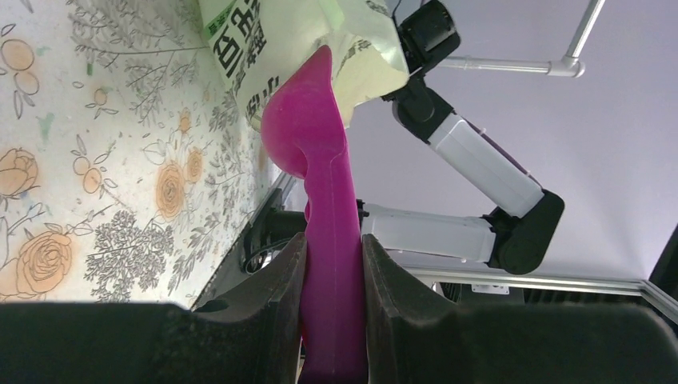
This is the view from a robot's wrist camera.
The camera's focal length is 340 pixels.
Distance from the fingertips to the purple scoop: 57 millimetres.
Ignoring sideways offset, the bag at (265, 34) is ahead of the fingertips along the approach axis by 140 millimetres.
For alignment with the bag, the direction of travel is left.
